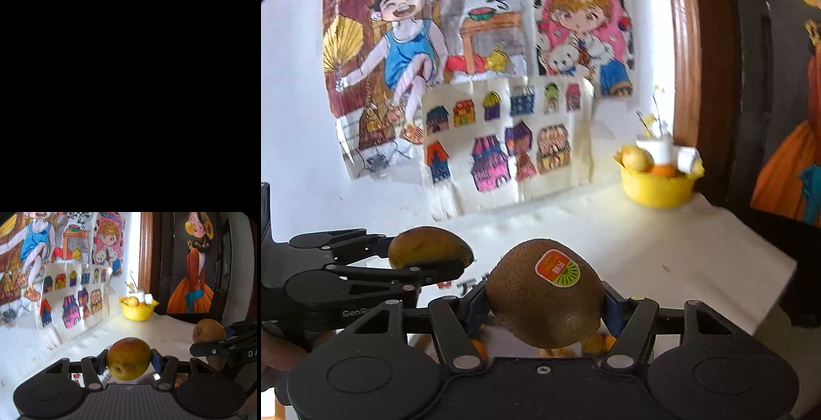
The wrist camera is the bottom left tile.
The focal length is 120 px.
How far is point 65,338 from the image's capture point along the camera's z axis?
358 mm

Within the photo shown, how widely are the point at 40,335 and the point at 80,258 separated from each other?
287 millimetres

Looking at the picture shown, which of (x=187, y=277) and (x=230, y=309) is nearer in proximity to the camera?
(x=187, y=277)

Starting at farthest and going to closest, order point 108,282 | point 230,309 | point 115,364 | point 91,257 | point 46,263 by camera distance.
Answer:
point 230,309 > point 108,282 > point 91,257 > point 46,263 > point 115,364

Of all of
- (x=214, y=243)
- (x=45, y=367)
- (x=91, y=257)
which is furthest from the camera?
(x=214, y=243)

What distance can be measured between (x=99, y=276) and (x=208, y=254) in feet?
3.523

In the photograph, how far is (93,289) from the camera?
18.11 inches

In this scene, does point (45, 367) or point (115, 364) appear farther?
point (45, 367)

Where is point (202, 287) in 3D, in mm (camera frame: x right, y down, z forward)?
(716, -352, 970)

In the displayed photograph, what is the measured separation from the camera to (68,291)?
13.51 inches

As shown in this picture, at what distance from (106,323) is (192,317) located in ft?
2.985

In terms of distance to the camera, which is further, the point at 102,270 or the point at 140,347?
the point at 102,270

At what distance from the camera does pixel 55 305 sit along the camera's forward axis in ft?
1.026

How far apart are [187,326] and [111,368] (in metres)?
0.596

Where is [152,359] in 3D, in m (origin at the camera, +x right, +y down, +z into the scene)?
(0.026, 0.041, 0.128)

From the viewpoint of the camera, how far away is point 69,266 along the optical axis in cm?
30.8

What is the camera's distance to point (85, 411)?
4.0 cm

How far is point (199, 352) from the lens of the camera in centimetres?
13.5

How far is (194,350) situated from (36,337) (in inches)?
15.16

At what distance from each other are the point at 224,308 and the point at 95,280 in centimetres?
168.3

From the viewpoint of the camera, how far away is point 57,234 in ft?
0.746

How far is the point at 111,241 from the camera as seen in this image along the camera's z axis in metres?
0.471

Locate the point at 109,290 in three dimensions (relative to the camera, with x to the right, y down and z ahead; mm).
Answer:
(-100, -168, 577)
